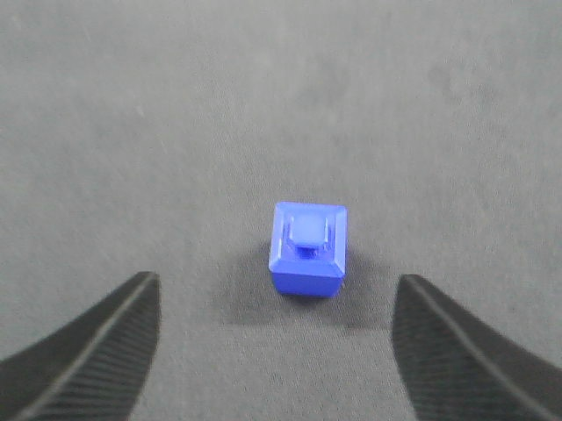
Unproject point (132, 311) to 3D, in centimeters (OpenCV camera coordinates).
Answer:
(-3.3, 2.6, 9.8)

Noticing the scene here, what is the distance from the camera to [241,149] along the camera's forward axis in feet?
1.239

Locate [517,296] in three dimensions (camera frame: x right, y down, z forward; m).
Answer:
(0.173, 0.073, 0.321)

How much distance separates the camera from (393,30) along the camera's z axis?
0.427 meters

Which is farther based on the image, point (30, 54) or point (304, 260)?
point (30, 54)

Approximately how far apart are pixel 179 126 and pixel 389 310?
0.235m

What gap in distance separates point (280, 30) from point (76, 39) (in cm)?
20.2

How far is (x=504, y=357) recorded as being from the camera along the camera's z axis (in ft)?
0.263

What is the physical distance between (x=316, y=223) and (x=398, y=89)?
200mm

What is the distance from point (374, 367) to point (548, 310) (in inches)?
5.24

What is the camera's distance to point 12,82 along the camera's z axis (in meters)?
0.415

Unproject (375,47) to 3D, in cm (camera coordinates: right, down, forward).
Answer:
(9.1, -14.3, 41.9)

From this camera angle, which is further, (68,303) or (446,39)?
(446,39)

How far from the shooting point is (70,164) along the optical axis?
0.377m

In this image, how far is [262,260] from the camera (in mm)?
336

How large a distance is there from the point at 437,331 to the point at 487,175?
30.1 centimetres

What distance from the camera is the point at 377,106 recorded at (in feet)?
1.283

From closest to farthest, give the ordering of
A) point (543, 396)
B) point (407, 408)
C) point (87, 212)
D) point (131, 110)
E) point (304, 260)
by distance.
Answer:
point (543, 396)
point (304, 260)
point (407, 408)
point (87, 212)
point (131, 110)

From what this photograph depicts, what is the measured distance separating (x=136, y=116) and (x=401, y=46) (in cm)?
25.7

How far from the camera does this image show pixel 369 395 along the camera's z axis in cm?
29.7

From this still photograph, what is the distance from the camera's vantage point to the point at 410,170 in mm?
364

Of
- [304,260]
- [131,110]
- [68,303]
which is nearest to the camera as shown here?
[304,260]

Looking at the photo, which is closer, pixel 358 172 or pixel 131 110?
pixel 358 172
